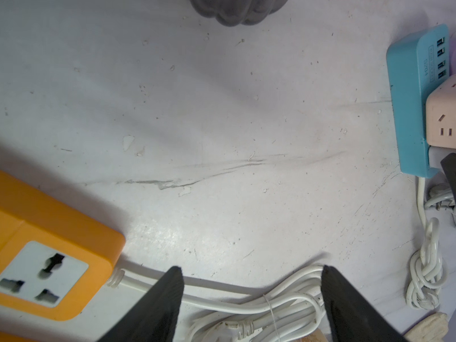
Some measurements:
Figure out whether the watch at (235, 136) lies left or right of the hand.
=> Not in frame
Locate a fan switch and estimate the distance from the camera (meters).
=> Not in the image
Going 0.4 metres along the direction the fingers point: short of the socket at (406, 103) still? True or false?
=> False
